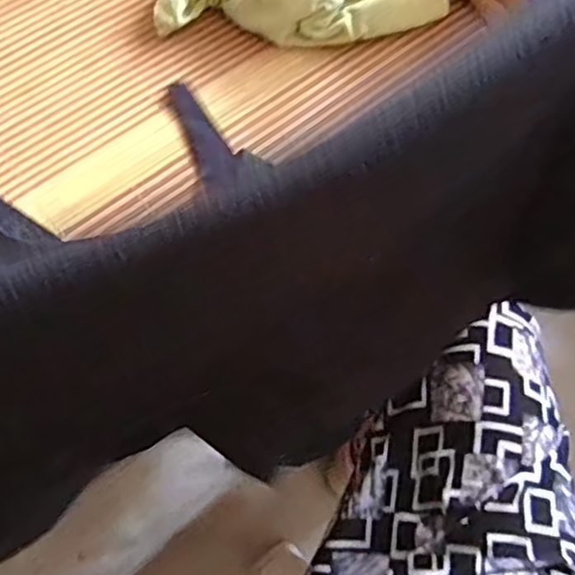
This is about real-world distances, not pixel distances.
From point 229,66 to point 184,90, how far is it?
0.152 ft

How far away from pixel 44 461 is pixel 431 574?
0.926 ft

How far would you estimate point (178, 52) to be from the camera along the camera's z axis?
51.9 centimetres

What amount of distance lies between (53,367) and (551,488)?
36.4 cm

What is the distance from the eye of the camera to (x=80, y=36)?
1.670 ft

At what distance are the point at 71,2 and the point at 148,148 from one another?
16.5cm

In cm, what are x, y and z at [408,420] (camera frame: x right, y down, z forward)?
(9.6, 11.0, 53.6)

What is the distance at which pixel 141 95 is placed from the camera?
499mm

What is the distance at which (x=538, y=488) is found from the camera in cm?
47.4

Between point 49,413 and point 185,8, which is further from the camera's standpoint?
point 185,8

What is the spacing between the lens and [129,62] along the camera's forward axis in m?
0.508

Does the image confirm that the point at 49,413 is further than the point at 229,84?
No

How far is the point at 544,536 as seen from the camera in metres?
0.460

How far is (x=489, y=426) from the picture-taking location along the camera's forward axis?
494 mm

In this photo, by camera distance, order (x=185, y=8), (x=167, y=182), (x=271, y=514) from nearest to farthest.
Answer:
(x=167, y=182) → (x=185, y=8) → (x=271, y=514)

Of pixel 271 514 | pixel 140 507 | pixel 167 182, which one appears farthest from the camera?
pixel 271 514

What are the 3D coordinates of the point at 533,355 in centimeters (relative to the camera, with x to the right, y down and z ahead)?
(19.1, 5.4, 53.1)

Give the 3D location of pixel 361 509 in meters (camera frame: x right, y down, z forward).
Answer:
(0.056, 0.179, 0.515)

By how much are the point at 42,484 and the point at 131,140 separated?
0.269 m

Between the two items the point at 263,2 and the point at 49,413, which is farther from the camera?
the point at 263,2

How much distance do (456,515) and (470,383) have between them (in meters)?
0.100

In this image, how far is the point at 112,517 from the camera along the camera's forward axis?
389 mm

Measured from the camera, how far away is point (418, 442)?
0.524m
